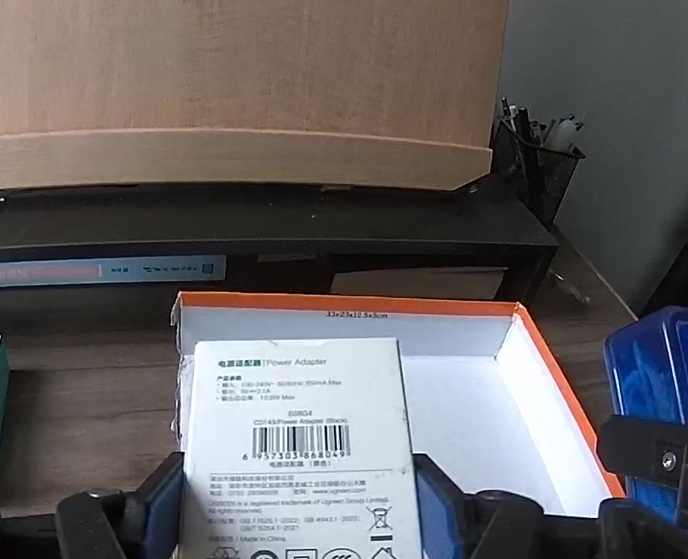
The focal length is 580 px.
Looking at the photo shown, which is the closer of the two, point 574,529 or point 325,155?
point 574,529

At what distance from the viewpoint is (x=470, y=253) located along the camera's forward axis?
0.398 meters

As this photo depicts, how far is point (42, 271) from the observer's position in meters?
0.375

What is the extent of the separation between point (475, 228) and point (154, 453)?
0.872ft

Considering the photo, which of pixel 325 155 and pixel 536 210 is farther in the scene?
pixel 536 210

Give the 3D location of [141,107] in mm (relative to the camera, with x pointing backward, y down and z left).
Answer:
(-350, -115, 130)

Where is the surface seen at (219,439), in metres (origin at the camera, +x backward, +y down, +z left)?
(-0.137, 0.040, 0.031)

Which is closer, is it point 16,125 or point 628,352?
point 628,352

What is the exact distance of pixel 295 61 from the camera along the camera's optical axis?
37.1cm

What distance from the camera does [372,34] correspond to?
0.380 metres

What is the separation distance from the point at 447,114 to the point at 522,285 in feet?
0.474

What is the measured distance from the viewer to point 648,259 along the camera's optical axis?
0.824 meters

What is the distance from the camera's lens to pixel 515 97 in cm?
59.0

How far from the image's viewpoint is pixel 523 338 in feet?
1.252

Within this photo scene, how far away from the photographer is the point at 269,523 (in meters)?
0.123

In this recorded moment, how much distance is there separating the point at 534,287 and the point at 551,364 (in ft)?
0.343

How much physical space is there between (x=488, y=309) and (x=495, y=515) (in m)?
0.302

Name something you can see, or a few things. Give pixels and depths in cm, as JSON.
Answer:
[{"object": "black monitor riser", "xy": [194, 239], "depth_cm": 33.5}, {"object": "open orange-rimmed white box", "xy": [539, 363], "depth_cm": 36.1}, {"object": "white power adapter box", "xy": [300, 472], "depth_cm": 13.2}]
